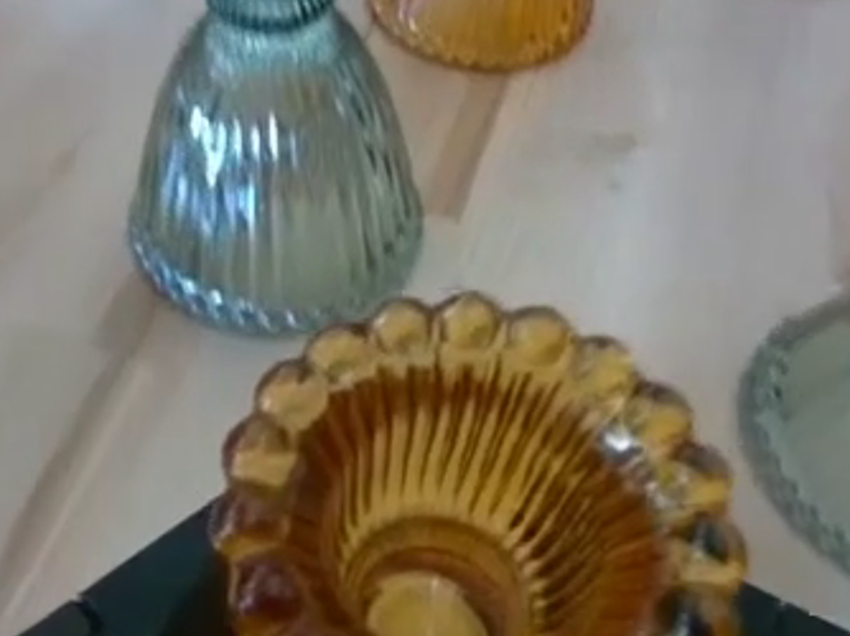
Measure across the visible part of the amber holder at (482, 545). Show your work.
Real span ≈ 4.4 cm
Edge pixels: (232, 571), (726, 509)
Apparent span = √((726 − 232)² + (571 − 509)²) = 498 px
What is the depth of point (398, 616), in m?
0.10
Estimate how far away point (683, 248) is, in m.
0.20
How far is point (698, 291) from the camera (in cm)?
19.3
